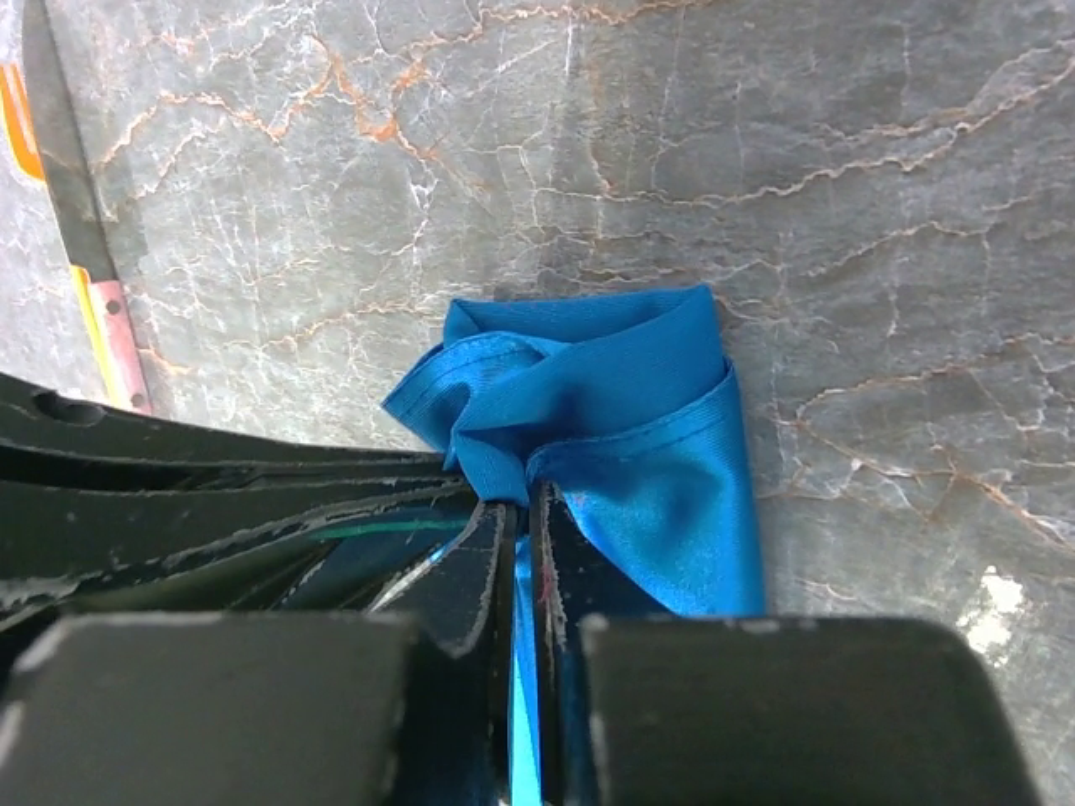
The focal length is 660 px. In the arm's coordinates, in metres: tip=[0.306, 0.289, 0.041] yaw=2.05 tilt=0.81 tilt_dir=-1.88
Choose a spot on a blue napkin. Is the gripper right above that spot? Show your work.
Blue napkin: at (602, 398)
Going straight down, the gripper lands at: (591, 456)
Error right in the image ≈ 0.015 m
Error up in the image ≈ 0.025 m
Image right, in the arm's axes = (cos(yaw), sin(yaw)) = (cos(2.05), sin(2.05)) = (-0.461, 0.887)
Image up, in the arm's axes = (-sin(yaw), cos(yaw)) = (-0.887, -0.461)
Move = error right × image right + error up × image up = 0.015 × (-0.461, 0.887) + 0.025 × (-0.887, -0.461) = (-0.029, 0.002) m
Goal = tip + move = (0.306, 0.289) + (-0.029, 0.002) = (0.277, 0.291) m
Distance to move = √((-0.029)² + 0.002²) = 0.029 m
Lined up (within 0.02 m)? 0.029 ≥ 0.02, so no
